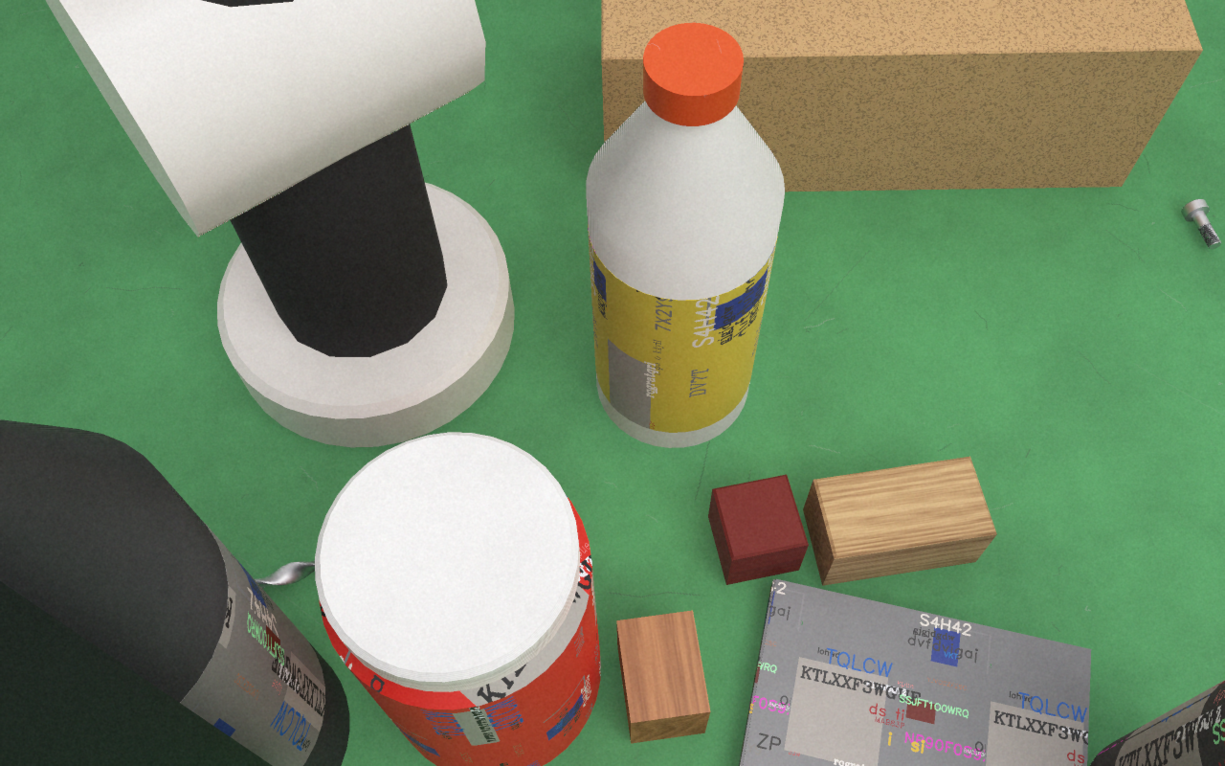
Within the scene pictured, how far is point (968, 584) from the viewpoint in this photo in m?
0.456

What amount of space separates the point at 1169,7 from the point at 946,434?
20.9 cm

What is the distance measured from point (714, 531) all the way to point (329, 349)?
177 millimetres

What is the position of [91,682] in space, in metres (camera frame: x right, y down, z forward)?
(-0.098, 0.056, 0.210)

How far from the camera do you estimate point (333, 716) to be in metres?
0.408

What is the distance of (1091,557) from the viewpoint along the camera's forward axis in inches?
18.16

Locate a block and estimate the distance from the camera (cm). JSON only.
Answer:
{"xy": [757, 529], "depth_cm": 43.7}

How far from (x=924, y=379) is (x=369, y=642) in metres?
0.294

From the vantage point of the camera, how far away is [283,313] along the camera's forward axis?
0.458 metres

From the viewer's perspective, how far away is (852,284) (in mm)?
529

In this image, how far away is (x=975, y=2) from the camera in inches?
19.29

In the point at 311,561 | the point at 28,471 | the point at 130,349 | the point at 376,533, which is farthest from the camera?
the point at 130,349

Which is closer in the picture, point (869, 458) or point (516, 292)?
point (869, 458)

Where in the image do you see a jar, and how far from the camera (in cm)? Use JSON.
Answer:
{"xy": [464, 599], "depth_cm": 31.3}

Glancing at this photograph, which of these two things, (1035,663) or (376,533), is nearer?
(376,533)

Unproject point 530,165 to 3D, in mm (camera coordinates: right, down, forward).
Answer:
(-42, -110, 568)

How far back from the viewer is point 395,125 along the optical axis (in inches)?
14.42

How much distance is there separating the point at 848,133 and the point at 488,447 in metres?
0.270

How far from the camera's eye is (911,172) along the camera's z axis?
0.544 m
